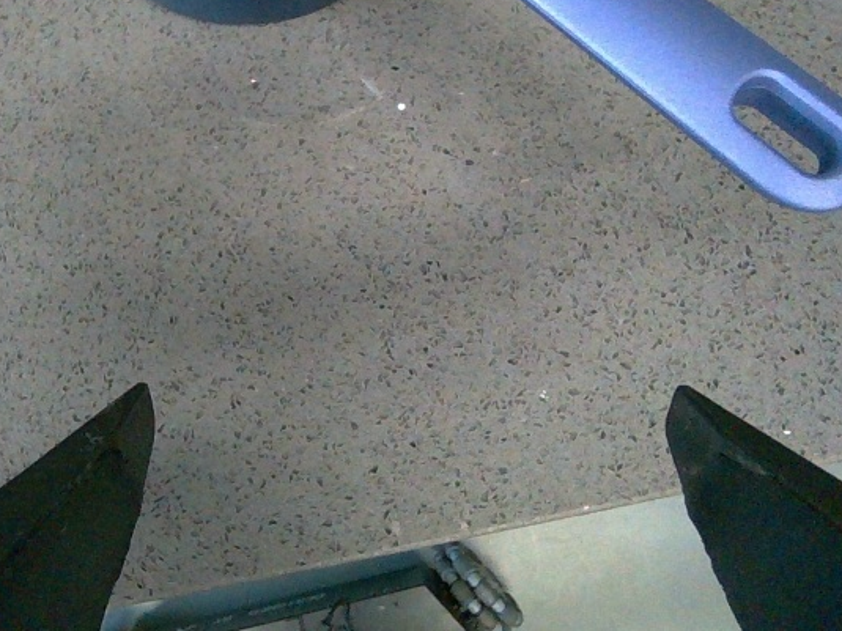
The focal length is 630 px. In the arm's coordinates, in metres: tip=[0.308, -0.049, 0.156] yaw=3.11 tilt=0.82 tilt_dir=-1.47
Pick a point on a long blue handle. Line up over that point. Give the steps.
Long blue handle: pixel (657, 33)
Where the gripper would land: (417, 426)
Offset right in the picture ≈ 0.066 m
Offset up in the picture ≈ 0.096 m
Picture right, in the arm's axes = (cos(yaw), sin(yaw)) = (cos(3.11), sin(3.11)) = (-1.000, 0.032)
Picture up, in the arm's axes = (-sin(yaw), cos(yaw)) = (-0.032, -1.000)
Move = offset right × picture right + offset up × picture up = 0.066 × (-1.000, 0.032) + 0.096 × (-0.032, -1.000) = (-0.069, -0.094) m
Target = tip + move = (0.308, -0.049) + (-0.069, -0.094) = (0.239, -0.143) m
Length of the move = √((-0.069)² + (-0.094)²) = 0.117 m
Lined up already (within 0.02 m)? 0.117 ≥ 0.02, so no
